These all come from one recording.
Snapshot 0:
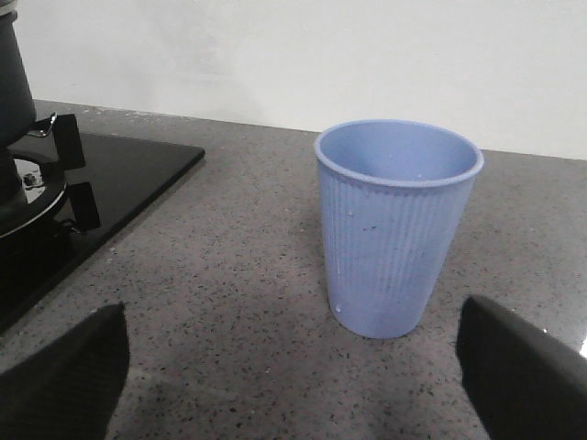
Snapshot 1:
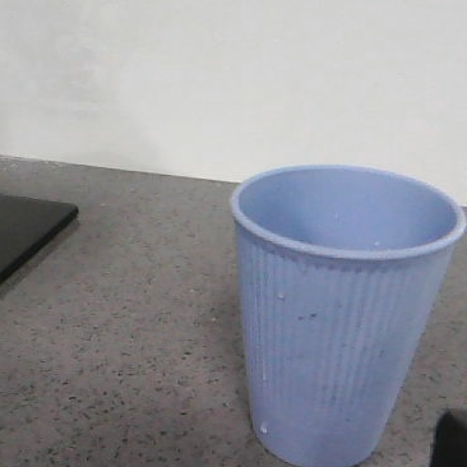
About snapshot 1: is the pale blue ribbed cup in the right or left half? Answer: right
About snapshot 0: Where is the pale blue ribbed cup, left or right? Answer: right
